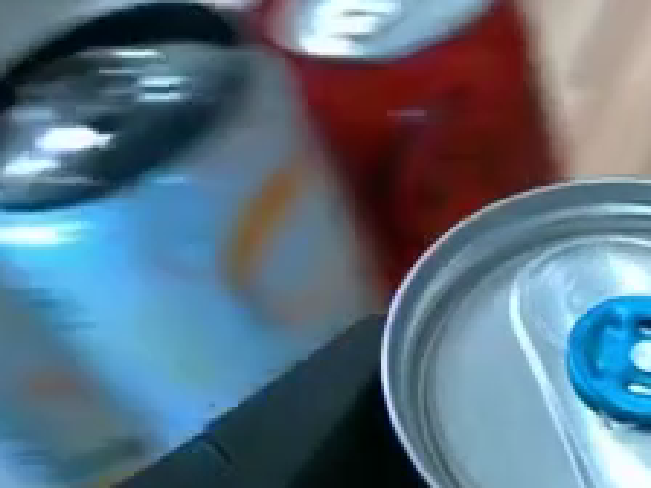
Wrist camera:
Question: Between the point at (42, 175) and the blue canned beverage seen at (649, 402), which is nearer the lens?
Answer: The blue canned beverage seen at (649, 402).

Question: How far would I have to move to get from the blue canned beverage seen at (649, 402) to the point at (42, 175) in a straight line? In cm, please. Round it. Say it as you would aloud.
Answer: Eleven centimetres.

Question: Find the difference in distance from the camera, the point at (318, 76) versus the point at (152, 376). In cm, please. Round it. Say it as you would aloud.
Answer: Four centimetres.

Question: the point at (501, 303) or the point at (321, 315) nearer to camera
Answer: The point at (501, 303).

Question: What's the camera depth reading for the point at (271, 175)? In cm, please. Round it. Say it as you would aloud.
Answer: Seventeen centimetres.

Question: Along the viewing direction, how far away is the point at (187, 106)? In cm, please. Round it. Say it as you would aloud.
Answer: Sixteen centimetres.

